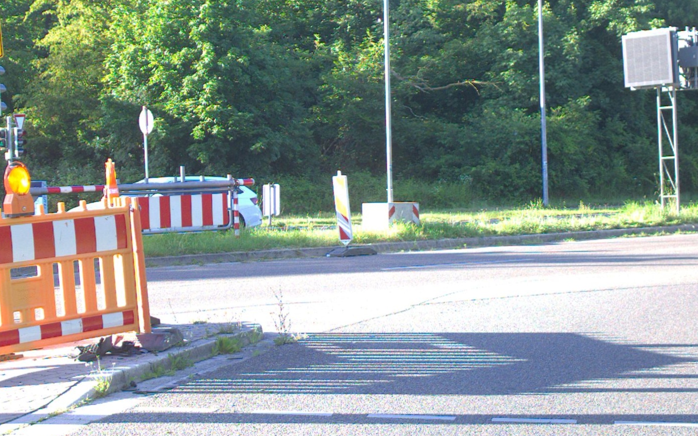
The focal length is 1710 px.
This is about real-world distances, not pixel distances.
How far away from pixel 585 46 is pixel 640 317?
47.5 metres

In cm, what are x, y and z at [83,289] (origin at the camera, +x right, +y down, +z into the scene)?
(-323, 87, 2073)

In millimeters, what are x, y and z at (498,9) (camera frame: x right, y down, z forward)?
(5700, -7878, 65091)

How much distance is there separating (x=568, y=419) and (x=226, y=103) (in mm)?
45345

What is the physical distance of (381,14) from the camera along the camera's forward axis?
220 feet

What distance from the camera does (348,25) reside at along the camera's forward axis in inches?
2671

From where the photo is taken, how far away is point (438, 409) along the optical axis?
1053 cm

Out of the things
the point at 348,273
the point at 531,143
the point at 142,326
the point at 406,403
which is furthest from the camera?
the point at 531,143

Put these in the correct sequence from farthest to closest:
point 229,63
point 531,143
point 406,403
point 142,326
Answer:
point 531,143, point 229,63, point 142,326, point 406,403

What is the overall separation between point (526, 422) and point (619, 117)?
57.6m

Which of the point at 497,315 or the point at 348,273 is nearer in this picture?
the point at 497,315

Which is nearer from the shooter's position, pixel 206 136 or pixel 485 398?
pixel 485 398

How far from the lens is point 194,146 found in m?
56.5

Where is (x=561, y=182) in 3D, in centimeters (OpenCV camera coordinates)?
(737, -124, 5951)

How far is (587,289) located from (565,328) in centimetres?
393

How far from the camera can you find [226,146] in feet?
183

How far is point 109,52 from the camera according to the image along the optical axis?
60142 millimetres

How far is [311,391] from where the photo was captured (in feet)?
36.7

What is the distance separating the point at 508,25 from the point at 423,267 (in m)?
40.5

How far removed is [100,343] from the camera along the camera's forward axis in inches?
531

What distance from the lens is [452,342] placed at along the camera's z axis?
46.0 feet

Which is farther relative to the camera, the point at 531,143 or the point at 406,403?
the point at 531,143

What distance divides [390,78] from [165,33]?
29.1 ft
